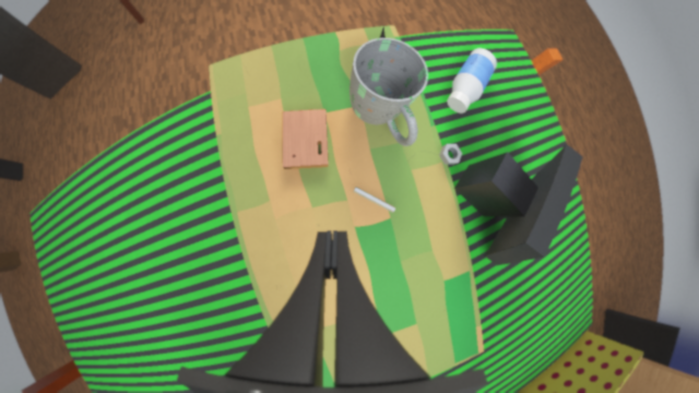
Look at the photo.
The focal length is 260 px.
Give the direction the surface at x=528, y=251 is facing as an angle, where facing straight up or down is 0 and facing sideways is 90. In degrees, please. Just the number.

89

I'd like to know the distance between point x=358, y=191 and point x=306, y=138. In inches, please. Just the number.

4

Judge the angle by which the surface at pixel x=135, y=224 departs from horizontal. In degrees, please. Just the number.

0

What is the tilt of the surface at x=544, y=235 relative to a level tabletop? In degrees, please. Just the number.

23

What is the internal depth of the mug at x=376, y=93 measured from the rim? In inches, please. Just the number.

3

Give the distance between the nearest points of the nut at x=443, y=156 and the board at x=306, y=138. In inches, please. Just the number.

6

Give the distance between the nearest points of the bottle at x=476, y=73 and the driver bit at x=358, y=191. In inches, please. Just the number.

7

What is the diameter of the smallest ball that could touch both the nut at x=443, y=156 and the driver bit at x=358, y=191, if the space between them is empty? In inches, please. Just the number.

4

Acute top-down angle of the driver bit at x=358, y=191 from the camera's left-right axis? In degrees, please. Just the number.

27

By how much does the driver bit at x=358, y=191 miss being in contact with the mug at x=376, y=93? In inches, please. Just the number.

3

